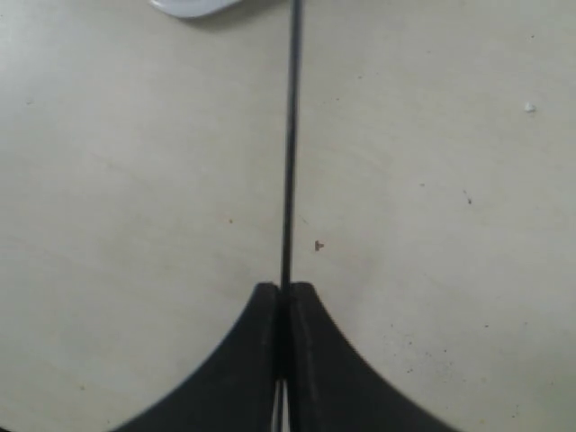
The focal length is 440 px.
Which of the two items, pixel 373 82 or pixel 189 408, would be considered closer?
pixel 189 408

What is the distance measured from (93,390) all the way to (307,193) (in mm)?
149

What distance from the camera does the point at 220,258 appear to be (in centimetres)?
22.0

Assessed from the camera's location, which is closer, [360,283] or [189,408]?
[189,408]

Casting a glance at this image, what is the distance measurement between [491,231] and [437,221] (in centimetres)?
2.4

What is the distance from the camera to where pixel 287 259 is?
0.215 metres

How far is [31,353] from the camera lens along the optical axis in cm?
23.3

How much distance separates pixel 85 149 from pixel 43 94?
3.6 cm

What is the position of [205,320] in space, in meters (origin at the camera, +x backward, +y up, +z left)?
(-0.221, -0.061, 0.040)

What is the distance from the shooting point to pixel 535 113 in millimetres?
200

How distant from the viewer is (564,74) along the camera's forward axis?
0.651 feet

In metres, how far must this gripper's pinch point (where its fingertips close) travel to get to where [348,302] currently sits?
0.098

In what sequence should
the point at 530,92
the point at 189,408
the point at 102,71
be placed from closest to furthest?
the point at 189,408, the point at 530,92, the point at 102,71

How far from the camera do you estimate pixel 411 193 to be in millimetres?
207

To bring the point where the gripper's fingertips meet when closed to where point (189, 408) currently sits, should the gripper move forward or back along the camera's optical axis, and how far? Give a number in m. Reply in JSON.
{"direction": "back", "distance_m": 0.056}

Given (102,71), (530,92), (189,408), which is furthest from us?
(102,71)

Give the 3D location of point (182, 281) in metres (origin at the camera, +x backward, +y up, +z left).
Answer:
(-0.222, -0.042, 0.052)

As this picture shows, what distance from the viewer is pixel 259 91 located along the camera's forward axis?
0.216 meters

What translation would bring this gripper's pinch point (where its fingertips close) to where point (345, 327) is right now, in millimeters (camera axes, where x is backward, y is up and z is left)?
(-92, -30, -28)

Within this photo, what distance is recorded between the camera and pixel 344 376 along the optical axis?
74 mm

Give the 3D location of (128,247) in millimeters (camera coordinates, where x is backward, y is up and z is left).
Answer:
(-226, -25, 80)

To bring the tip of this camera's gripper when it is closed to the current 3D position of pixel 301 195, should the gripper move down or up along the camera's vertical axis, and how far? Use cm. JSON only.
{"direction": "up", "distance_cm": 3.3}

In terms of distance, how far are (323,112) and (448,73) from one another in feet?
0.195

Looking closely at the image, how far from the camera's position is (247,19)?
21.7cm

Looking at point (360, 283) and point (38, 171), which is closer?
point (360, 283)

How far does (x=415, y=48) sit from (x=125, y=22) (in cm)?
14.2

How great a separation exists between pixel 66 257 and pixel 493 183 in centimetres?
21.2
